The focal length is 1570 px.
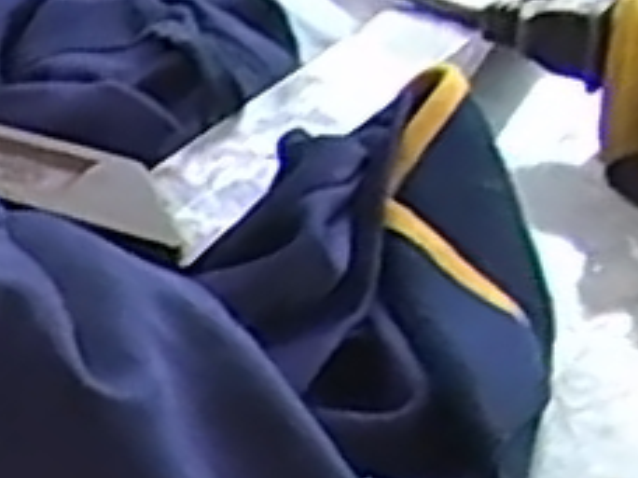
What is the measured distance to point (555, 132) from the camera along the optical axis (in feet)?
1.421

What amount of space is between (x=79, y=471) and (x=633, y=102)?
0.212 m

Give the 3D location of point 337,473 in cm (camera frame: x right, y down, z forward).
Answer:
(0.3, 3.9, 26.1)

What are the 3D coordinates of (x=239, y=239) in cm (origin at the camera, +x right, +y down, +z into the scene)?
(-1.5, 0.0, 30.4)

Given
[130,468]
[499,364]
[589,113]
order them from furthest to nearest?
[589,113] → [499,364] → [130,468]

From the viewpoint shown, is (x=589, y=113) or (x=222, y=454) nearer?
(x=222, y=454)

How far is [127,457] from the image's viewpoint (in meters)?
0.241

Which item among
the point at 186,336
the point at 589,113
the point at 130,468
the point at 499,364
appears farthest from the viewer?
the point at 589,113

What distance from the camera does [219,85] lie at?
0.358 m

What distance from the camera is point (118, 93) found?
35.0cm

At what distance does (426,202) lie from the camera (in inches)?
12.89

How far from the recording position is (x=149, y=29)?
1.261 feet

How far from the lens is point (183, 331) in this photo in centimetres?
26.7

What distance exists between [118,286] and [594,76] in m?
0.192

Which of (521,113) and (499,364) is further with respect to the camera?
(521,113)

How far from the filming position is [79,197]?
31.9 centimetres

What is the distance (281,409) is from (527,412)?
2.03 inches

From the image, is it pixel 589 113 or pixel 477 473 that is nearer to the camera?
pixel 477 473

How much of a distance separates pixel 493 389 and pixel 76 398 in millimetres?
89

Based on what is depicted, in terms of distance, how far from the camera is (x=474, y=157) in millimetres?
340

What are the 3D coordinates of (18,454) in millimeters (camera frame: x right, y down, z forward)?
(-47, 33, 241)
